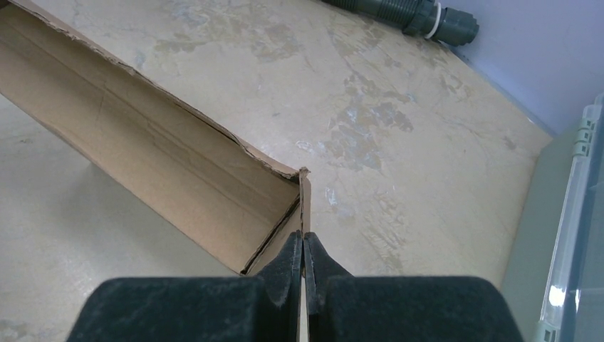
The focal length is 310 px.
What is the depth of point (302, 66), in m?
0.473
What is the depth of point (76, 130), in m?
0.189
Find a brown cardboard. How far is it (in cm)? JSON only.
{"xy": [229, 195], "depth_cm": 17.5}
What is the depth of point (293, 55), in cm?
48.1
